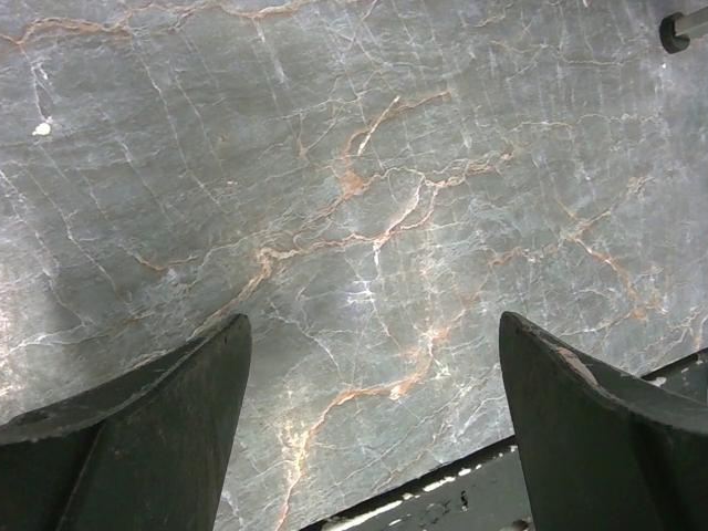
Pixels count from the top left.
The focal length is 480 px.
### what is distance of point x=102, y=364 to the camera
It's about 160 mm away.

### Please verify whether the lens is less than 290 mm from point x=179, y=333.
yep

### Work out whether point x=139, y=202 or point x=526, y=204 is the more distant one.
I'd go with point x=526, y=204.

